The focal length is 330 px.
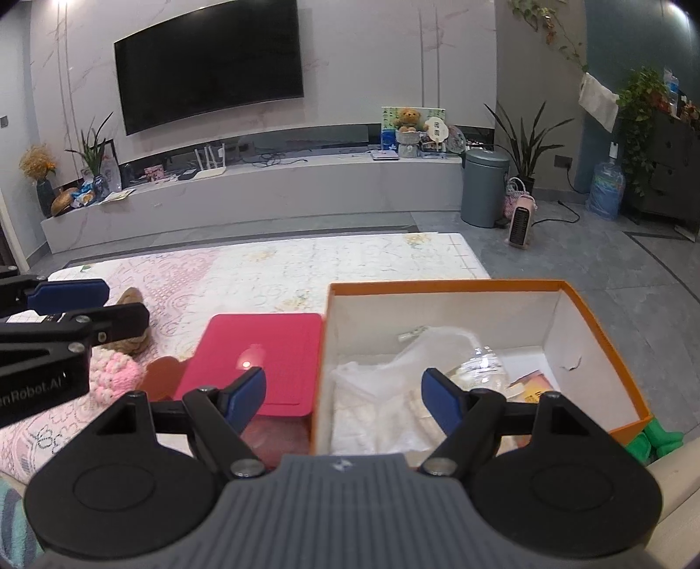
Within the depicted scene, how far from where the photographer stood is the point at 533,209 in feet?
4.372

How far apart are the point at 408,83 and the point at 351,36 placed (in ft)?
1.427

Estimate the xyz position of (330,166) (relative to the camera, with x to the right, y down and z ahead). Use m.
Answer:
(-0.084, -0.694, 1.658)

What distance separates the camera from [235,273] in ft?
1.979

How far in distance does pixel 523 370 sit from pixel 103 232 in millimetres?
2476

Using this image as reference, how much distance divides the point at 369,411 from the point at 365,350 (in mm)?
111

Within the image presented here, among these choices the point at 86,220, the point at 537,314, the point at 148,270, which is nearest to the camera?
the point at 537,314

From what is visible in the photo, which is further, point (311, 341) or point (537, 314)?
point (537, 314)

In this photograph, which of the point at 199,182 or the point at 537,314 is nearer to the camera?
the point at 537,314

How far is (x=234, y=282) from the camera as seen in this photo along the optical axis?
0.577 meters

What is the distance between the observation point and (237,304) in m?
0.524

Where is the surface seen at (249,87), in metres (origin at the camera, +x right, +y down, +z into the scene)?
(-0.540, -1.172, 1.517)

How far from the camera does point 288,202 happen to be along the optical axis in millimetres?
1773

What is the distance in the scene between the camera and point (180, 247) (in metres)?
1.676

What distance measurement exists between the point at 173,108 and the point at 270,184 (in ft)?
2.712

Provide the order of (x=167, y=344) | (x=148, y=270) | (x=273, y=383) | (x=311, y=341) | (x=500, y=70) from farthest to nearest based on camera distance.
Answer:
(x=500, y=70), (x=148, y=270), (x=167, y=344), (x=311, y=341), (x=273, y=383)

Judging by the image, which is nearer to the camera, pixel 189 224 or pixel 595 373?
pixel 595 373

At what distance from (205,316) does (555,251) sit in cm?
161.8

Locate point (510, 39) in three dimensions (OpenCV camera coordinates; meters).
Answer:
(1.012, -1.582, 1.358)

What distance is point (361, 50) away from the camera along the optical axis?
1475 mm

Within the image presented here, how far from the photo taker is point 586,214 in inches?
71.25

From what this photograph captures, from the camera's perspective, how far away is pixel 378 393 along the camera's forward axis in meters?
0.308

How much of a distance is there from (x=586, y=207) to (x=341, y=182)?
184.1 centimetres
